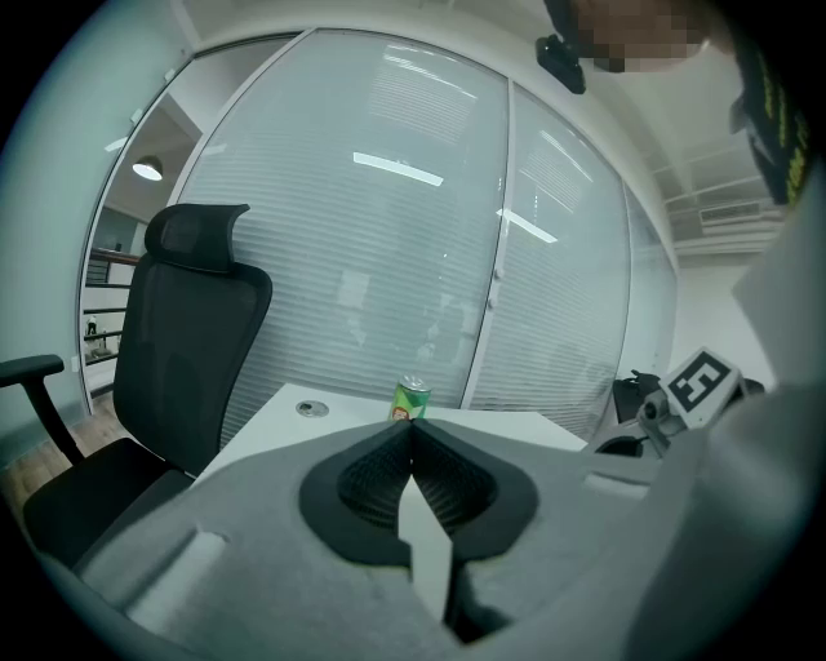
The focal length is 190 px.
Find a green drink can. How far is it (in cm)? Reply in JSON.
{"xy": [411, 395], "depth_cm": 32.3}
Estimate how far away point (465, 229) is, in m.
0.55
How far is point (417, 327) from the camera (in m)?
0.55
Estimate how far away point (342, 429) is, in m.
0.32
